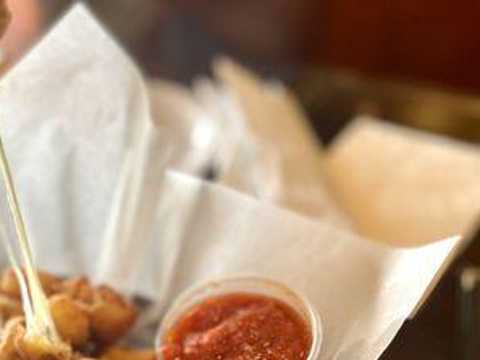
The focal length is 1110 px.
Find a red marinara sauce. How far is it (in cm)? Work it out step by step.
Position in the image: (236, 346)
Opposite edges: (162, 354), (311, 336)
Size in the image = √((311 − 162)² + (354 − 336)²) = 150 px
Real size ≈ 6.2 cm
Depth = focal length × real size ÷ size in the image = 1110 × 6.2 ÷ 150 = 45.9 cm
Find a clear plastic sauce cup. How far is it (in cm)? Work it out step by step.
Position in the image: (246, 288)
Opposite edges: (162, 320), (319, 352)
Size in the image = √((319 − 162)² + (352 − 320)²) = 160 px
Real size ≈ 6.8 cm
Depth = focal length × real size ÷ size in the image = 1110 × 6.8 ÷ 160 = 47.2 cm
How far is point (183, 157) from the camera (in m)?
0.632
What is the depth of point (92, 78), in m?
0.516
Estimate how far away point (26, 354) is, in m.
0.465
